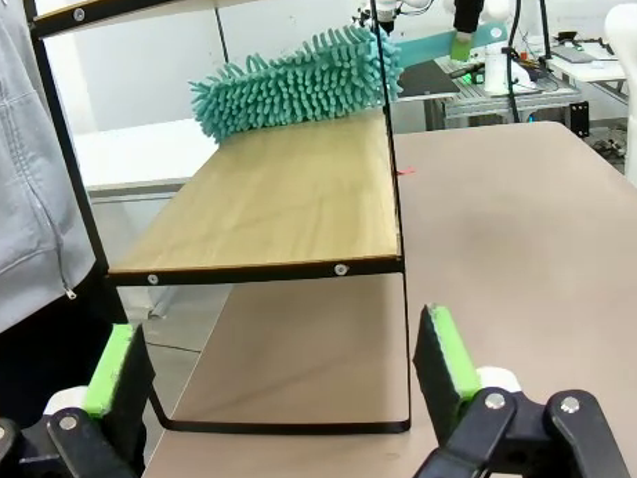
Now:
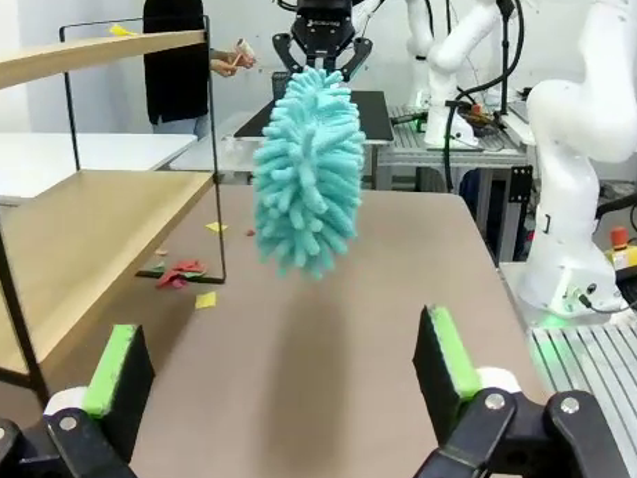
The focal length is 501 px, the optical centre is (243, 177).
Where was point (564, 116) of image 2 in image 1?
out of view
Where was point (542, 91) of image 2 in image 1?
[618, 16]
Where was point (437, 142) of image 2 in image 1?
[498, 90]
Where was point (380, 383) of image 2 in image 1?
[578, 266]
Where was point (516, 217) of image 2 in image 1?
hidden
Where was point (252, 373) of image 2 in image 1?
[468, 280]
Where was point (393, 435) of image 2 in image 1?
[610, 301]
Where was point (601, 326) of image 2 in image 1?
out of view
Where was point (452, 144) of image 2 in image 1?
[515, 88]
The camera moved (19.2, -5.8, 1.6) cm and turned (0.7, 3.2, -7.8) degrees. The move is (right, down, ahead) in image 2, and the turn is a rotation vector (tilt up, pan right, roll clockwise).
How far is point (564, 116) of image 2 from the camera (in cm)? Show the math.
Match in image 1: out of view, so can't triangulate
Depth by eye ≈ 69.8 cm
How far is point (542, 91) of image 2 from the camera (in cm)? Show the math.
Match in image 1: (618, 16)
Lens distortion: too large to triangulate
Depth by eye ≈ 75.7 cm
